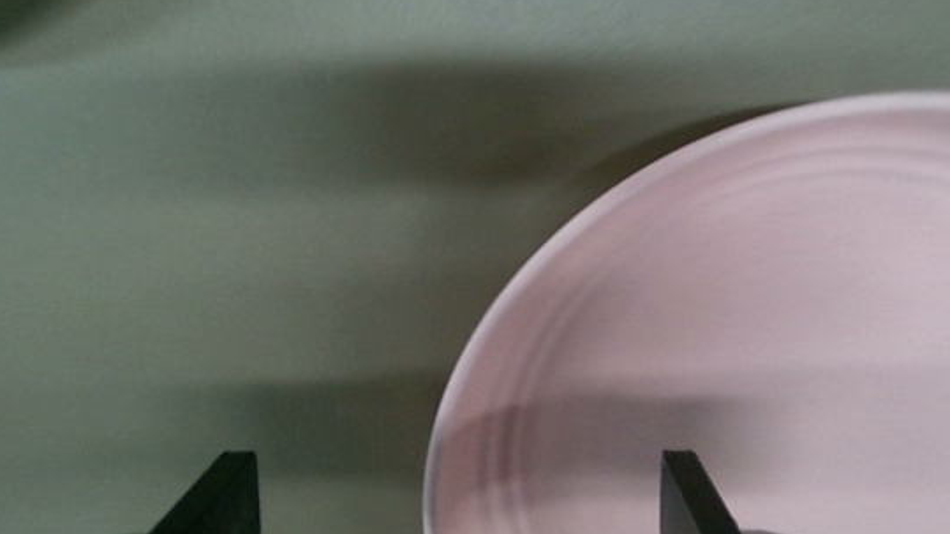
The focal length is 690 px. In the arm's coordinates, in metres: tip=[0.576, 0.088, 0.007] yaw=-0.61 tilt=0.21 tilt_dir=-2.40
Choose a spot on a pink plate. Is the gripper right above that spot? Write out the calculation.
Pink plate: at (813, 302)
Where the gripper would land: (461, 466)
Offset right in the picture: about 0.084 m
Offset up in the picture: about 0.039 m
Picture right, in the arm's axes = (cos(yaw), sin(yaw)) = (cos(-0.61), sin(-0.61)) = (0.820, -0.573)
Picture up, in the arm's axes = (-sin(yaw), cos(yaw)) = (0.573, 0.820)
Move = offset right * picture right + offset up * picture up = 0.084 * (0.820, -0.573) + 0.039 * (0.573, 0.820) = (0.091, -0.016) m
Target = tip + move = (0.576, 0.088) + (0.091, -0.016) = (0.667, 0.072) m
Distance to move = sqrt(0.091^2 + (-0.016)^2) = 0.092 m
Lined up (within 0.02 m)? 0.092 >= 0.02, so no
